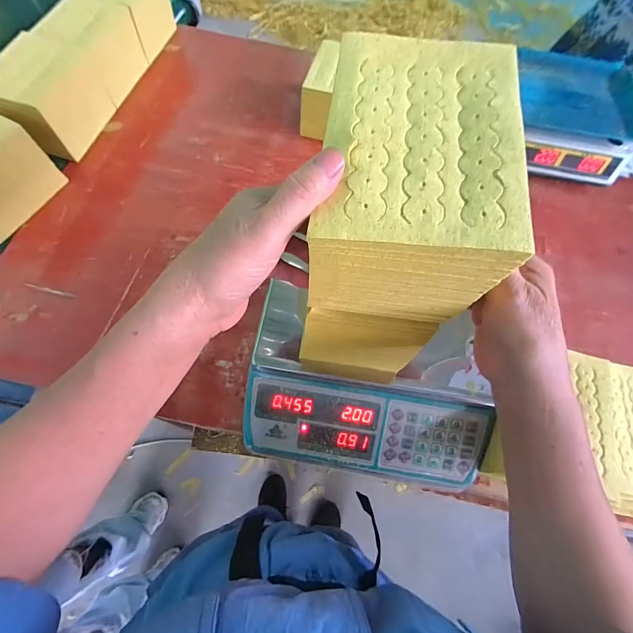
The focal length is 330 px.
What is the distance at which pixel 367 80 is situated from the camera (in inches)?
8.42

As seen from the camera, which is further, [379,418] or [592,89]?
[592,89]

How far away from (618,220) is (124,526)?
142.6 centimetres

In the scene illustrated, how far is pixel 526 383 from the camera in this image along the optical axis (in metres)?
0.23

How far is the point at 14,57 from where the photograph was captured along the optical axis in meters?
0.56

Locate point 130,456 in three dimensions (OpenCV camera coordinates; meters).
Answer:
(-0.659, 0.495, 1.170)

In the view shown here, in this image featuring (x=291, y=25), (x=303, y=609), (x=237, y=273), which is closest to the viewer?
(x=237, y=273)

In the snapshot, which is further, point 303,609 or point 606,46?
point 606,46

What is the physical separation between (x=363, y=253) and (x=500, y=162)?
0.304 ft

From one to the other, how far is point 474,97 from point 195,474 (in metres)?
1.30

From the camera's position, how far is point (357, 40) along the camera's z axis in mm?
222

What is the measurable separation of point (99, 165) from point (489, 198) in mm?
715

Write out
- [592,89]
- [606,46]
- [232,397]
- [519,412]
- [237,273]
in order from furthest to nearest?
[606,46] > [592,89] > [232,397] > [519,412] > [237,273]

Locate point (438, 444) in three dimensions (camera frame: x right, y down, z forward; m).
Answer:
(0.148, 0.156, 0.402)

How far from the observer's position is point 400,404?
39.9 centimetres

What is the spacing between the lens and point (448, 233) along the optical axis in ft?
0.57

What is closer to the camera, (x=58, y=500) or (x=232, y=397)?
(x=58, y=500)

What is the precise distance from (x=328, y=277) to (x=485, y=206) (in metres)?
0.10

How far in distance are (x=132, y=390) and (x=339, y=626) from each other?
7.42 inches

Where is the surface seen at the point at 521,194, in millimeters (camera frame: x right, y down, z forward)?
(111, -66, 179)

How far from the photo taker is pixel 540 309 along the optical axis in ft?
0.73

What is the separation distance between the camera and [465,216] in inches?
6.95

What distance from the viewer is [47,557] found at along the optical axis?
209 mm
